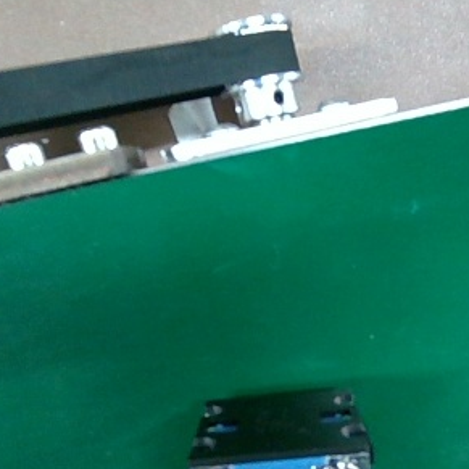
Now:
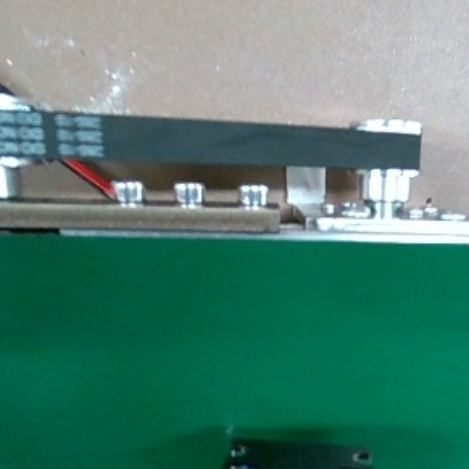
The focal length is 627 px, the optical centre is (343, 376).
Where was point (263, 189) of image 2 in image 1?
[109, 131]
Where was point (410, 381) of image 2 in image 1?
[330, 308]
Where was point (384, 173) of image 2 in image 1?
[259, 82]
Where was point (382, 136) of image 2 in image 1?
[247, 40]
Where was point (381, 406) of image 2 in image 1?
[306, 346]
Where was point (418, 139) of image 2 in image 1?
[288, 35]
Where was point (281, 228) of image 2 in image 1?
[136, 169]
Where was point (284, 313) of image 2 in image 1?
[161, 264]
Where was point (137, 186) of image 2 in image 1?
out of view
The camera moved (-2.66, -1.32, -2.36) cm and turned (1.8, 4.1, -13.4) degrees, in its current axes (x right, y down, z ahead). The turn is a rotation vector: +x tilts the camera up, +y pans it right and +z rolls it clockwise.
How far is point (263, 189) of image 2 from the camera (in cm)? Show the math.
Match in image 1: (109, 131)
Lens distortion: small
With the camera's turn undone = (109, 131) rotated by (-1.8, -4.1, 13.4) degrees = (123, 94)
Shift in x = 123 - 263 = -140 px
Pixels from centre = 123 - 343 = -220 px
Depth = (focal length × move right - pixels from centre × move ahead) / shift = (627 × (-2.66) - (-220) × (-2.36)) / (-140) = (-1667.82 - 519.2) / (-140) = -2187.02 / (-140) = 15.6 cm
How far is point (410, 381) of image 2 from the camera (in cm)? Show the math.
Match in image 1: (330, 308)
Lens distortion: small
With the camera's turn undone = (330, 308) rotated by (-1.8, -4.1, 13.4) degrees = (299, 321)
Shift in x = 299 - 410 = -111 px
Pixels from centre = 299 - 343 = -44 px
Depth = (focal length × move right - pixels from centre × move ahead) / shift = (627 × (-2.66) - (-44) × (-2.36)) / (-111) = (-1667.82 - 103.84) / (-111) = -1771.66 / (-111) = 16.0 cm
